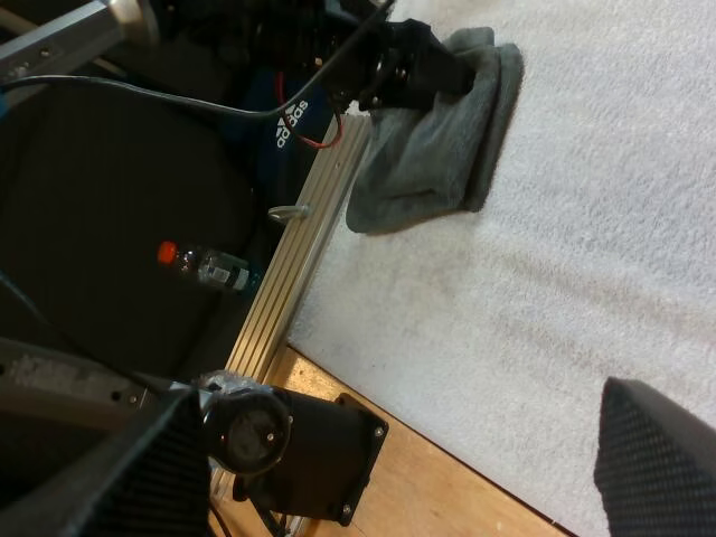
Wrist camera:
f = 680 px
1. What depth does the camera see pixel <650, 105> at?
~43.6 centimetres.
2. How far does the camera sit from pixel <600, 255>?
~43.6 centimetres.
3. Tell me the distance from the viewpoint to pixel <655, 166>.
~42.1 centimetres.
4. How far is pixel <566, 414> located from pixel <327, 402>?
~20.8 centimetres.
